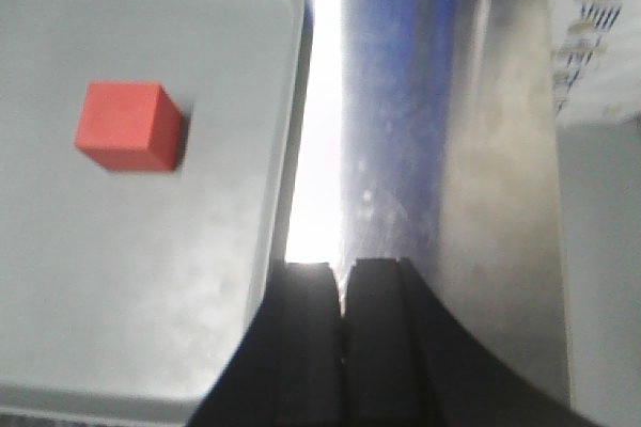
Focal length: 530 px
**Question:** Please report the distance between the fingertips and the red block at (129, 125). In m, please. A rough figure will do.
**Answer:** 0.17 metres.

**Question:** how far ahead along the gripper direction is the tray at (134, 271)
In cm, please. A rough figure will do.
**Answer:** 12 centimetres.

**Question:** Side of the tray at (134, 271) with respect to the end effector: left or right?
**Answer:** Left.

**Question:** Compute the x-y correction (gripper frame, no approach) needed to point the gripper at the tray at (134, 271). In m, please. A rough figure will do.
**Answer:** Left by 0.10 metres; down by 0.08 metres.

